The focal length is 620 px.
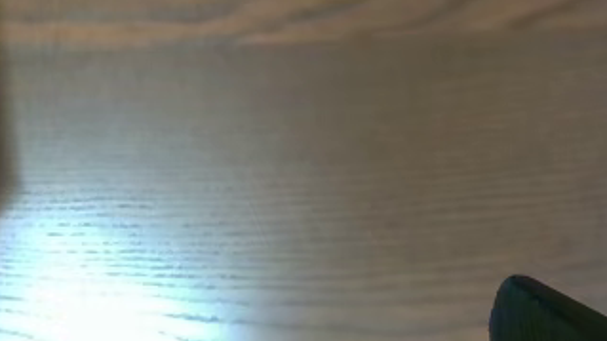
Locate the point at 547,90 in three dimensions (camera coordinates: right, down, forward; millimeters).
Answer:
(123, -42, 343)

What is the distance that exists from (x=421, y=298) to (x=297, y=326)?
70 millimetres

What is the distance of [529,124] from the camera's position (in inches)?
13.64

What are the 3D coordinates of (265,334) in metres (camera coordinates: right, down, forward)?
(-0.024, 0.094, 0.373)

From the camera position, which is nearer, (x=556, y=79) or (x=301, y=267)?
(x=556, y=79)

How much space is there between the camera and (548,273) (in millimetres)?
363

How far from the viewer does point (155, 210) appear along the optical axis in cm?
35.9

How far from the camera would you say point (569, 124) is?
1.137 feet

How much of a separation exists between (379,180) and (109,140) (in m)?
0.15

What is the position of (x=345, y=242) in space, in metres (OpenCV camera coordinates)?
(0.021, 0.039, 0.361)

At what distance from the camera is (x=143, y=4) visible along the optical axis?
13.14 inches

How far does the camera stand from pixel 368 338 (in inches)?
14.67

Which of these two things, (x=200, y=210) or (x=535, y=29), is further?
(x=200, y=210)

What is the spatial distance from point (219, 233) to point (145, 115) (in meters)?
0.08

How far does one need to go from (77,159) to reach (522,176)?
246 mm

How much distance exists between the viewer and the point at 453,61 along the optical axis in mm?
340

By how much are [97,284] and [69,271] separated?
2.0 cm

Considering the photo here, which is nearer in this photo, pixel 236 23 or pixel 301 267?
pixel 236 23

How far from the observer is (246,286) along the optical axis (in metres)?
0.37

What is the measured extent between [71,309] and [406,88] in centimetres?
23.8

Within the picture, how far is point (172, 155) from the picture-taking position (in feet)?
1.16
